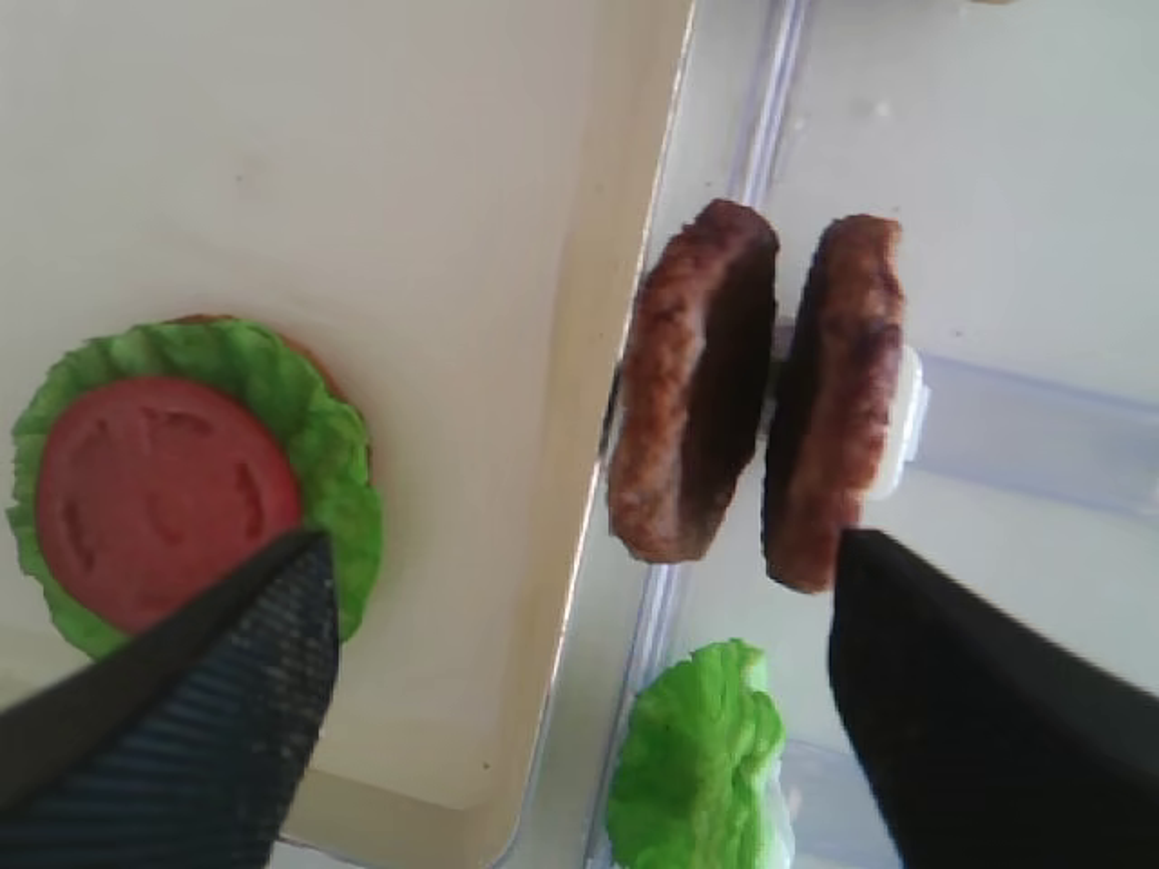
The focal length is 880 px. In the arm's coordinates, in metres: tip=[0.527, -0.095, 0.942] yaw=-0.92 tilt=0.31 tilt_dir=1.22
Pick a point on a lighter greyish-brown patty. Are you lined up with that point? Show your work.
Lighter greyish-brown patty: pixel (676, 417)
Where the gripper would land: (633, 485)
Gap right in the image ≈ 0.009 m
Gap up in the image ≈ 0.015 m
Image right, in the arm's axes = (cos(yaw), sin(yaw)) = (cos(-0.92), sin(-0.92)) = (0.606, -0.796)
Image up, in the arm's axes = (-sin(yaw), cos(yaw)) = (0.796, 0.606)
Move = gap right × image right + gap up × image up = 0.009 × (0.606, -0.796) + 0.015 × (0.796, 0.606) = (0.017, 0.002) m
Target = tip + move = (0.527, -0.095) + (0.017, 0.002) = (0.544, -0.093) m
Distance to move = √(0.017² + 0.002²) = 0.017 m
Lined up (within 0.02 m)? 0.017 < 0.02, so yes
